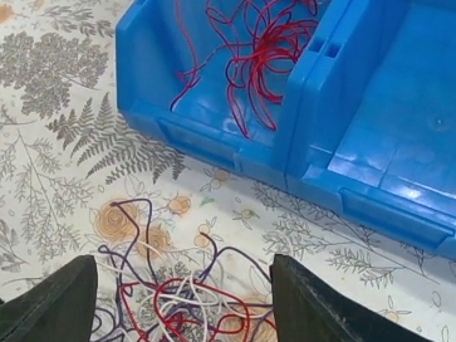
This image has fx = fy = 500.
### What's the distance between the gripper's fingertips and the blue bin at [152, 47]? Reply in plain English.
The gap between the jaw tips and the blue bin at [152, 47] is about 289mm.

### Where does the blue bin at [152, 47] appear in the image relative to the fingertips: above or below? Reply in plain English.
The blue bin at [152, 47] appears above the fingertips in the image.

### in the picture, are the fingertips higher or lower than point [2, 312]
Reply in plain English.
The fingertips are higher in the picture.

